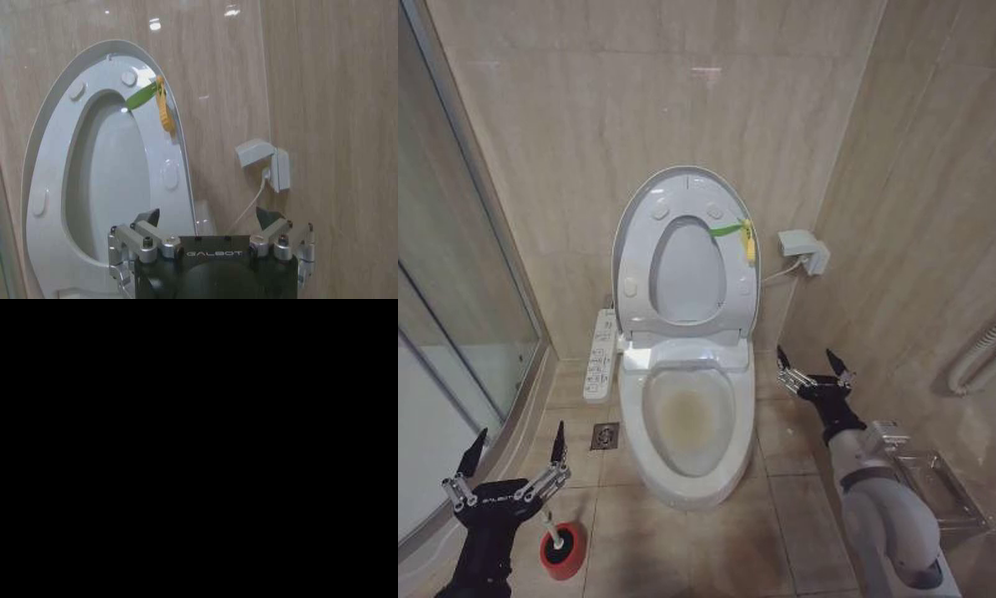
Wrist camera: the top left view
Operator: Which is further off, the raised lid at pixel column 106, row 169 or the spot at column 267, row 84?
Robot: The spot at column 267, row 84
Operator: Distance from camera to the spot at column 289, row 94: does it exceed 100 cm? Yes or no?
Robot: No
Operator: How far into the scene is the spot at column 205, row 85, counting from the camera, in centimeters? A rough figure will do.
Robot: 76 cm
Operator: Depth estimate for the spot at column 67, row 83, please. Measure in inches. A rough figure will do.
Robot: 20 in
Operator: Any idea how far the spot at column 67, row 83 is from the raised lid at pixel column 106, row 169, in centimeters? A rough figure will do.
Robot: 20 cm
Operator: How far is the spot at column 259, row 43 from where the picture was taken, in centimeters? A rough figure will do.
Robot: 75 cm
